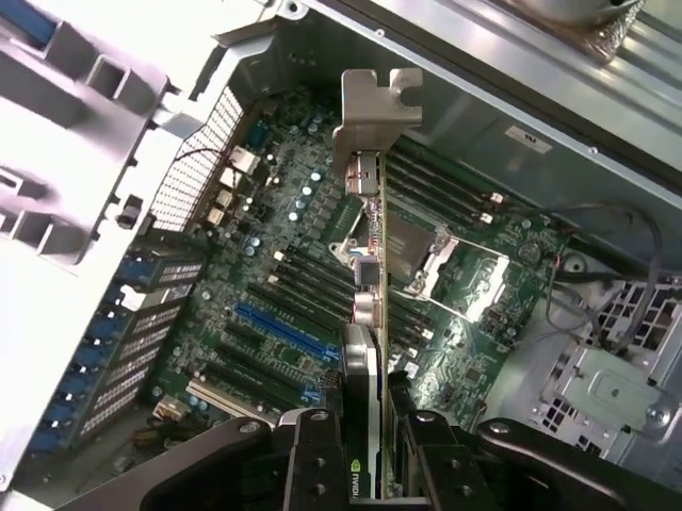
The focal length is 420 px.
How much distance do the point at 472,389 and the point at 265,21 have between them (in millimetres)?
343

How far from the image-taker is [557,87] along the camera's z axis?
1.325ft

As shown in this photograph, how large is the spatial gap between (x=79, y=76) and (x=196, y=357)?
29.0 cm

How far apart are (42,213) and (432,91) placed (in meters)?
0.354

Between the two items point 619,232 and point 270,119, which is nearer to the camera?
point 619,232

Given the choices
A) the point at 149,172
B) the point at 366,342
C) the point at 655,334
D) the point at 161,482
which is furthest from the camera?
the point at 655,334

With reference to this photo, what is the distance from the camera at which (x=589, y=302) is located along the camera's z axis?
0.407m

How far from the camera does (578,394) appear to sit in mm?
312

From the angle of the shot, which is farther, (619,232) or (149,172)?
(619,232)

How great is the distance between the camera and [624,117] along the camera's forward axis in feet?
1.322

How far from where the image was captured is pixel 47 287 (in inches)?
15.82

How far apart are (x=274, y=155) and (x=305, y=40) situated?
4.82 inches

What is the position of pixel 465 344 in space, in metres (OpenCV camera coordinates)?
(0.117, 0.078, 0.390)

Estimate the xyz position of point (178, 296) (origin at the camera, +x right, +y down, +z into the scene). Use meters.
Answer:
(-0.137, 0.030, 0.355)

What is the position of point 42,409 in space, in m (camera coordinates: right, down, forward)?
(-0.169, 0.085, 0.235)

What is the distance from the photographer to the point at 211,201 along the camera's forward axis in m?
0.368

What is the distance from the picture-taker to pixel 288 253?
0.374m

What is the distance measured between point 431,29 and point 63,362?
1.343ft

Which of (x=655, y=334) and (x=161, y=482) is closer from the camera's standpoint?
(x=161, y=482)

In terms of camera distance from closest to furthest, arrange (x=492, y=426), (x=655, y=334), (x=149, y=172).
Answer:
(x=492, y=426)
(x=149, y=172)
(x=655, y=334)

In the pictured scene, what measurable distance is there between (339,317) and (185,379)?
15.4 cm

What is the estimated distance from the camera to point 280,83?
0.319 m

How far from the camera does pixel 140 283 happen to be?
27.6cm
